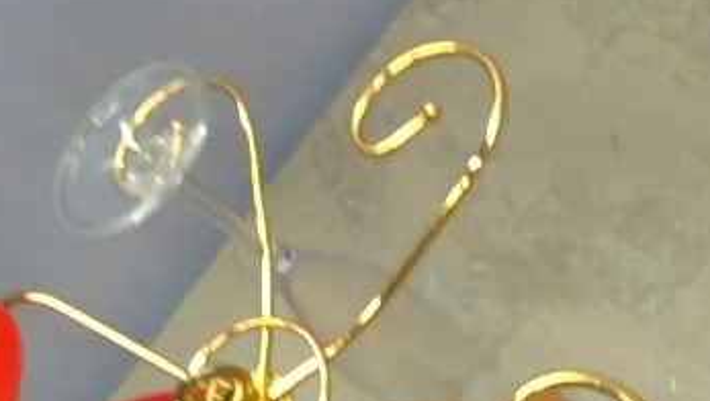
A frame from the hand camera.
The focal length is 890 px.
<question>Quick one: depth of point (604, 43)?</question>
<answer>Around 691 millimeters.</answer>
<question>Not the pixel distance, the real one: how far is point (459, 127) from point (604, 43)?</question>
<answer>About 131 millimeters, straight-line.</answer>
<question>From this vantage point, how far off is point (195, 5)?</question>
<answer>It's about 753 millimeters away.</answer>
<question>So is point (459, 127) further from the camera than 500 millimeters, would you say?</question>
<answer>Yes</answer>
<question>How far does the camera sit from point (420, 201)?</question>
<answer>Around 710 millimeters.</answer>
<question>If you measured from the camera, would point (363, 15) or point (629, 301) be closer?</question>
<answer>Point (629, 301), it seems.</answer>
<question>how far is point (363, 15) from point (95, 399) in real life</question>
<answer>Roughly 425 millimeters in a straight line.</answer>
<question>Is point (95, 399) less than 1000 millimeters from the camera?</question>
<answer>Yes</answer>
